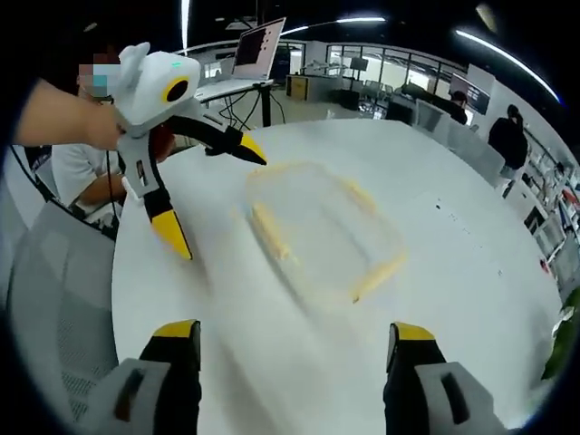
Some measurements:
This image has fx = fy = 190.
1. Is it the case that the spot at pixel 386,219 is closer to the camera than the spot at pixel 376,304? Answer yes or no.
no
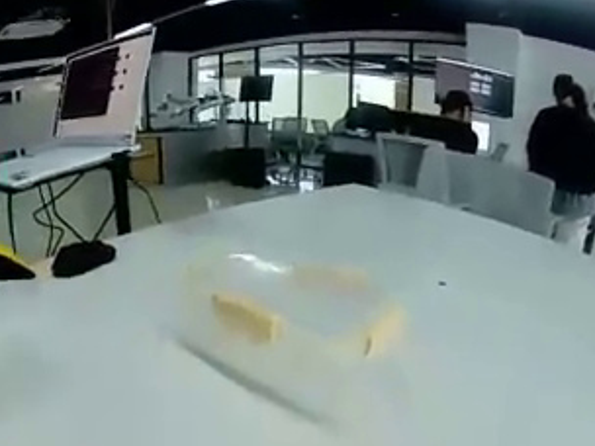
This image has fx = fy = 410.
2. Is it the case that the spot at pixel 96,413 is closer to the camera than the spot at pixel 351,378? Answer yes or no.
yes
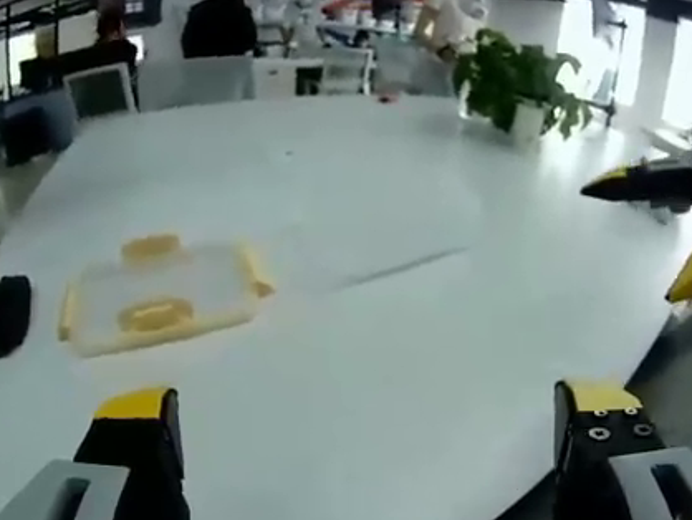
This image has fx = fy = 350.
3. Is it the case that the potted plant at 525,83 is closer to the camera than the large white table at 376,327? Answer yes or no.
no
